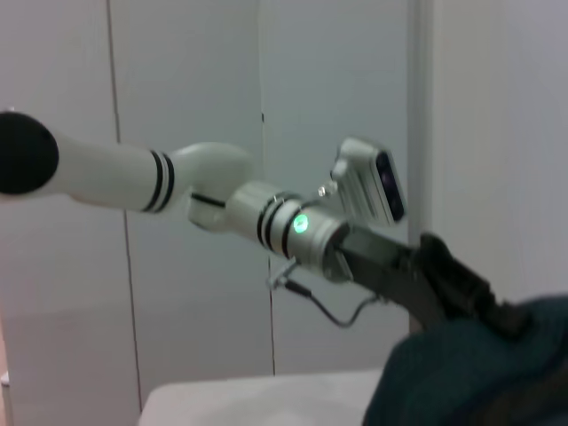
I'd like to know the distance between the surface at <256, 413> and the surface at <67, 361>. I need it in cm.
119.7 cm

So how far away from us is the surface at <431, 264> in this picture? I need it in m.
0.374 m

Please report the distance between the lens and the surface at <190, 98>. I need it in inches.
60.7 in

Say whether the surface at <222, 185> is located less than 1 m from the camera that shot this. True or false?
true

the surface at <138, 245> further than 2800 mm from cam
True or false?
false

